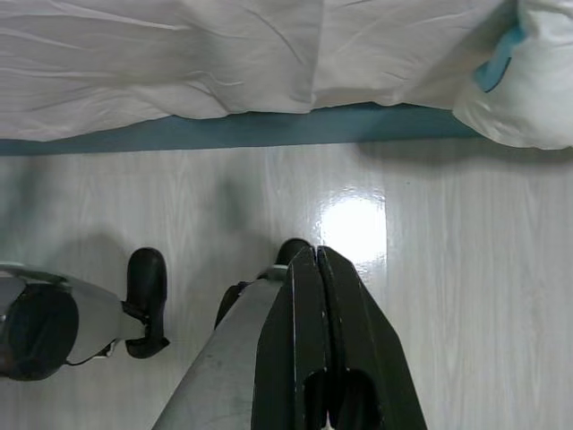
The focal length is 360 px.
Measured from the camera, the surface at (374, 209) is 639 mm away.
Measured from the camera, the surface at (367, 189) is 638 mm away.
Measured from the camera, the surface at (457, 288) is 641 mm away.
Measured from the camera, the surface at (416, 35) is 270 mm away.
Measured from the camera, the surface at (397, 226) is 640 mm away.
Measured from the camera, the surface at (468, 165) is 636 mm away.
